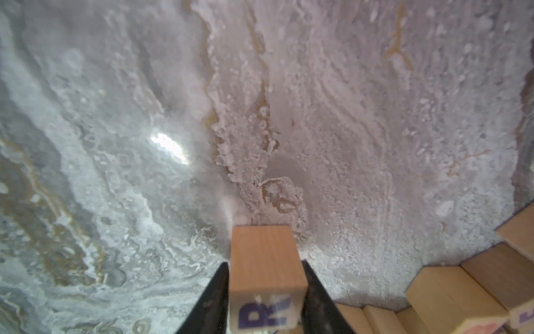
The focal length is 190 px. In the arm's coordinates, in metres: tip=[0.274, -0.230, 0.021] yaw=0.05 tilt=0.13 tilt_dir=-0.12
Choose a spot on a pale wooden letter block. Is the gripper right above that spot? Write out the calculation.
Pale wooden letter block: pixel (264, 254)
Spot straight below the gripper: (265, 270)
Gap right in the image ≈ -0.001 m
Gap up in the image ≈ 0.018 m
Image right, in the arm's axes = (cos(yaw), sin(yaw)) = (cos(0.05), sin(0.05)) = (0.999, 0.050)
Image up, in the arm's axes = (-sin(yaw), cos(yaw)) = (-0.050, 0.999)
Move = gap right * image right + gap up * image up = -0.001 * (0.999, 0.050) + 0.018 * (-0.050, 0.999) = (-0.002, 0.018) m
Target = tip + move = (0.274, -0.230) + (-0.002, 0.018) = (0.272, -0.212) m
Distance to move = sqrt((-0.002)^2 + 0.018^2) = 0.018 m
Lined up (within 0.02 m)? 0.018 < 0.02, so yes
